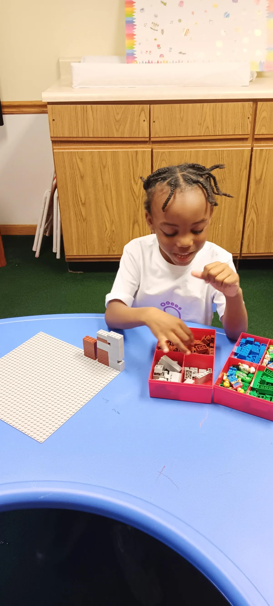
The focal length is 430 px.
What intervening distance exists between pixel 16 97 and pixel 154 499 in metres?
2.70

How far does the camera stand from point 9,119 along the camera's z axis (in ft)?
9.07

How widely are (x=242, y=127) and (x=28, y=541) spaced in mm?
1989

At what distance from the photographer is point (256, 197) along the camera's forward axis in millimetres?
2326

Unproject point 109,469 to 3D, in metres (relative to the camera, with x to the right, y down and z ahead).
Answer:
(-0.04, 0.27, 0.71)

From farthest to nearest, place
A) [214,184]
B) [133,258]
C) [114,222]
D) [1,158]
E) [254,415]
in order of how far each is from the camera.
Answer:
[1,158]
[114,222]
[133,258]
[214,184]
[254,415]

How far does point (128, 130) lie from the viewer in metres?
2.15

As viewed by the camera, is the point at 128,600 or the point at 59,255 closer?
the point at 128,600

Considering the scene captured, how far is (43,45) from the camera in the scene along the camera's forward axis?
2.56 meters

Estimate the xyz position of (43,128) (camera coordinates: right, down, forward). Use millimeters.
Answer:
(-599, -1117, 2773)

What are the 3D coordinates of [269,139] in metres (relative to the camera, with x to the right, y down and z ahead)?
(0.67, -0.83, 2.20)

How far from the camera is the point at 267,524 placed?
0.63 meters

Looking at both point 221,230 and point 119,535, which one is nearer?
point 119,535

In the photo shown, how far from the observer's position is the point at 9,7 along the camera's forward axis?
97.5 inches

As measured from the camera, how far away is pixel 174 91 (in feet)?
6.83

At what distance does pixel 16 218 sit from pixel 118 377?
2.46 meters

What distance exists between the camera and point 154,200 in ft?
3.22

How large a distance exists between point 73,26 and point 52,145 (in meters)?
0.84

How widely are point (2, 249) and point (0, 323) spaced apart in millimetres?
1698

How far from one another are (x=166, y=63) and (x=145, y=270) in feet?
5.15

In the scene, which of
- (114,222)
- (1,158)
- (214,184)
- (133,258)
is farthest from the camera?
(1,158)

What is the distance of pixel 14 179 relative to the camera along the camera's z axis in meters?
2.95

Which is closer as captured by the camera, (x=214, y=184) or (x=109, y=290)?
(x=214, y=184)
